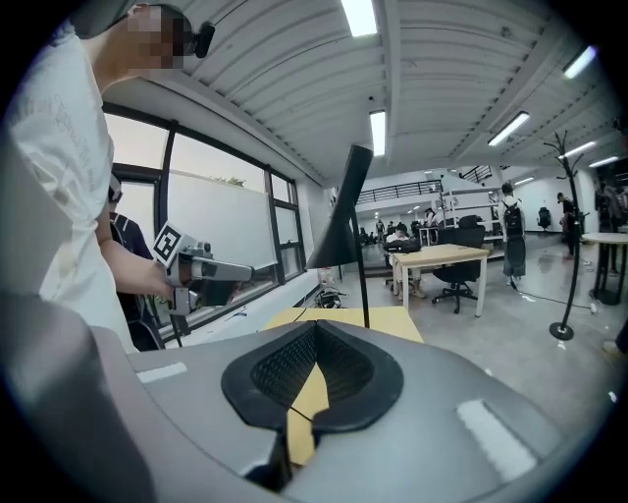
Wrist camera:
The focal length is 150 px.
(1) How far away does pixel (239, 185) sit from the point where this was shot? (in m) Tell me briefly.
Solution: Pixel (239, 185) sits 2.032 meters from the camera.
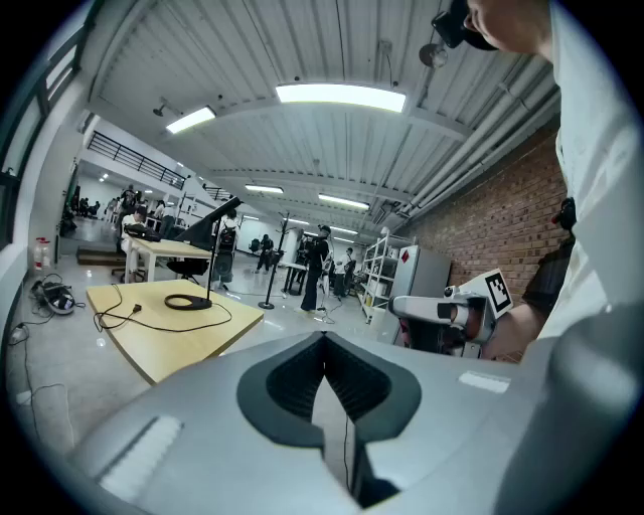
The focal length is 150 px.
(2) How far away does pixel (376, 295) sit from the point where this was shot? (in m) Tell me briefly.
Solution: Pixel (376, 295) sits 3.040 meters from the camera.
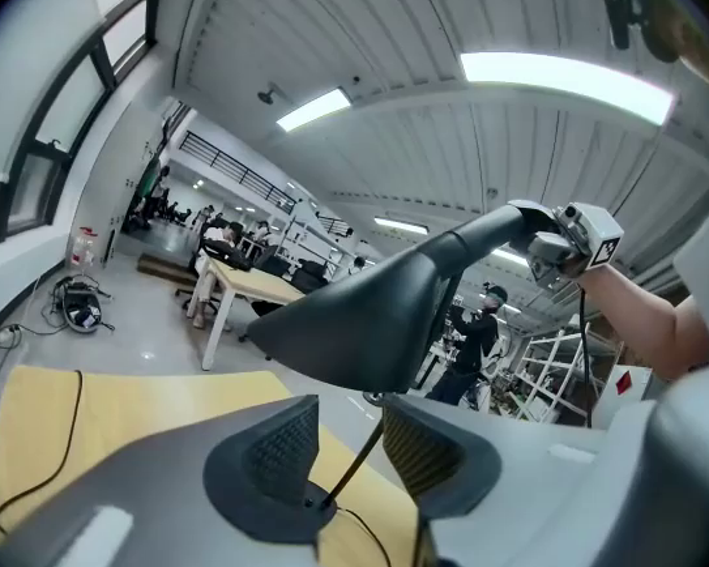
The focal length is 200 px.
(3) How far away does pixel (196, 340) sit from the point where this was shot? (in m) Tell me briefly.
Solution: Pixel (196, 340) sits 1.533 meters from the camera.
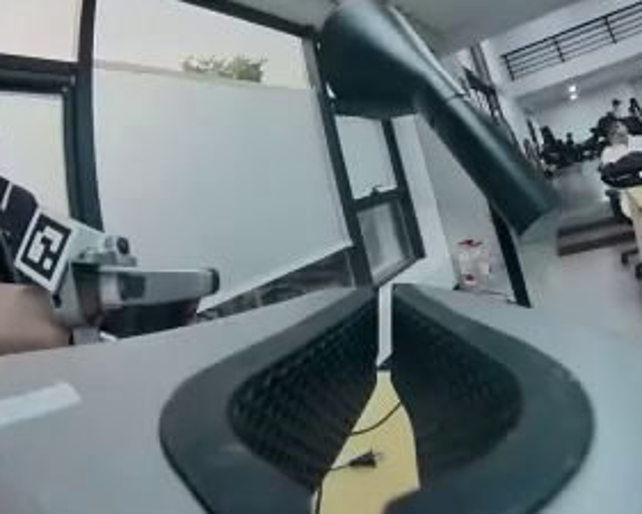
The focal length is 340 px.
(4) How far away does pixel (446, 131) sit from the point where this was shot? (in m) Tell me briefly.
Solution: Pixel (446, 131) sits 0.287 meters from the camera.
